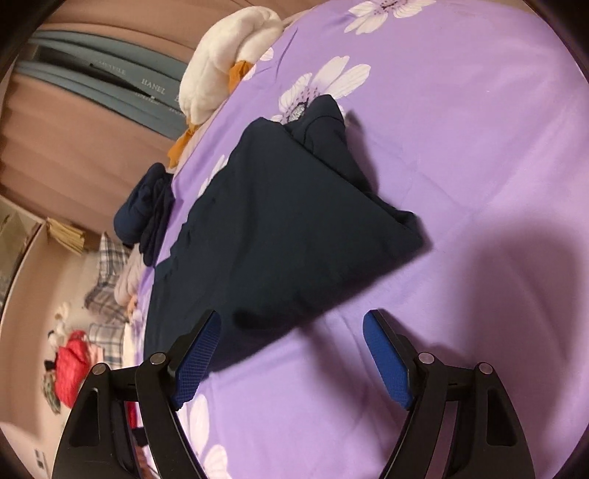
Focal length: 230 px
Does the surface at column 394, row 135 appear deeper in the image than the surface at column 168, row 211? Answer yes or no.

no

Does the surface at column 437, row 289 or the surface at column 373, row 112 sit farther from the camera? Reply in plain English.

I think the surface at column 373, row 112.

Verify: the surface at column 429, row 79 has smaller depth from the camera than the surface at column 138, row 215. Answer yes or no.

yes

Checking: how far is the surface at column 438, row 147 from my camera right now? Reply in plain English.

I'd estimate 105 mm.

